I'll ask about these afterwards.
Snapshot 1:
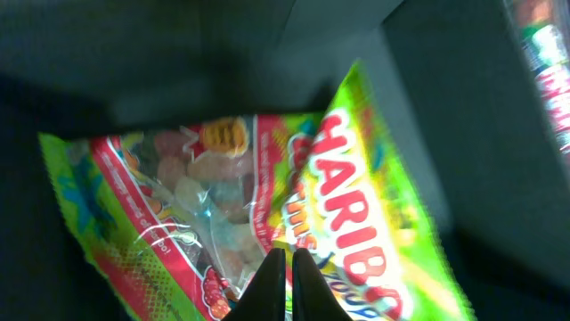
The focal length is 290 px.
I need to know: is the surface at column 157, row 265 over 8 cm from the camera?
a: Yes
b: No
a
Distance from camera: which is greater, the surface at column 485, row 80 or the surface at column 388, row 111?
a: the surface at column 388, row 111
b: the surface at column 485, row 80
a
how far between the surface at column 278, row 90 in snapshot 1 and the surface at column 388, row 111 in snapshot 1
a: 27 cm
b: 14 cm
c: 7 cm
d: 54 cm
c
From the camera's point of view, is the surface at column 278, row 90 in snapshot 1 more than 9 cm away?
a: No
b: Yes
b
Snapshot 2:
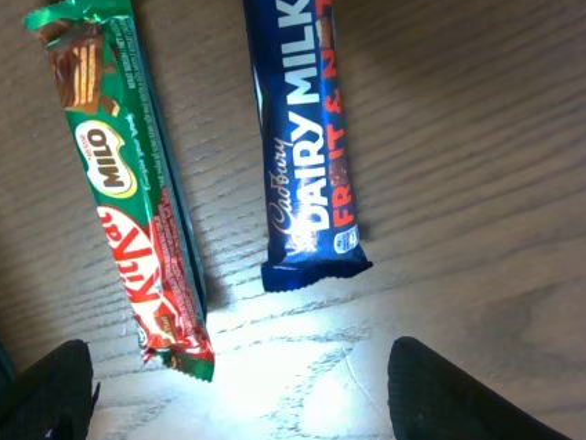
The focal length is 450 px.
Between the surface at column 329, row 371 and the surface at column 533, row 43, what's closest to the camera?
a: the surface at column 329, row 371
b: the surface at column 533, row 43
b
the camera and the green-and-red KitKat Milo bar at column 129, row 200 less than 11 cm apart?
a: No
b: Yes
a
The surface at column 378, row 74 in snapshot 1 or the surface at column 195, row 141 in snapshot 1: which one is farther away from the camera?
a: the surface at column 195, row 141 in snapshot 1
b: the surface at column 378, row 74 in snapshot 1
b
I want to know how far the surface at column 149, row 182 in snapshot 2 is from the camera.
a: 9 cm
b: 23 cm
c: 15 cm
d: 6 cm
c
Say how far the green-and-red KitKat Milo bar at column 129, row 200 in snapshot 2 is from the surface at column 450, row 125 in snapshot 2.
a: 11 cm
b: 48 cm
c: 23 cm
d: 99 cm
a
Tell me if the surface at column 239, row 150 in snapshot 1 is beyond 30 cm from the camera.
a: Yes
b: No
b
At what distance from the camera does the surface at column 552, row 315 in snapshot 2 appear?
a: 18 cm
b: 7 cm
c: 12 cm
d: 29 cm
a
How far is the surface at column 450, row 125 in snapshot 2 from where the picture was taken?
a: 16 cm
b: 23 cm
a
